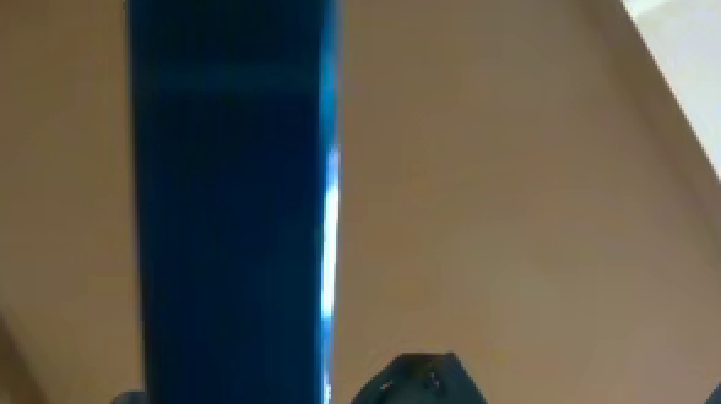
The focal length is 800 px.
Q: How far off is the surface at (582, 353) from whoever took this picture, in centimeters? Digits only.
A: 88.0
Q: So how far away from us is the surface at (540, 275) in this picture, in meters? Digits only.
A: 0.880
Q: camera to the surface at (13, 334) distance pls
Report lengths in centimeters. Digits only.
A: 91.7
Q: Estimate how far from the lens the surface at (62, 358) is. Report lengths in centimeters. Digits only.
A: 93.2
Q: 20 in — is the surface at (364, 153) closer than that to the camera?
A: No
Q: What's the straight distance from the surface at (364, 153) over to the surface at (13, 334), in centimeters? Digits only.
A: 47.6
